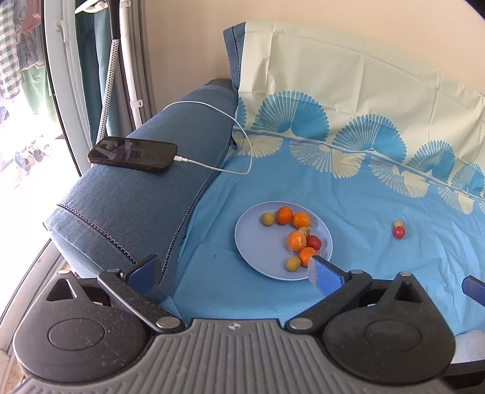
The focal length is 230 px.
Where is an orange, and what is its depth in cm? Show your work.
Location: (285, 214)
Edge pixels: (281, 224), (287, 206)
Size in pixels = √((287 - 281)² + (224 - 206)²) = 19 px
Physical size ≈ 3.8 cm
Depth = focal length × physical size / size in pixels = 230 × 3.8 / 19 = 46.0 cm
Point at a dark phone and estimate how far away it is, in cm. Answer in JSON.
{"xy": [144, 155], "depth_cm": 34.6}
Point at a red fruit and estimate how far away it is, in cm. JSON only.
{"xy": [314, 242], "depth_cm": 40.6}
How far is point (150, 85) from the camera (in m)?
0.897
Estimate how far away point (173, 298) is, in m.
0.335
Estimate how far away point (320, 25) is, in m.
0.557
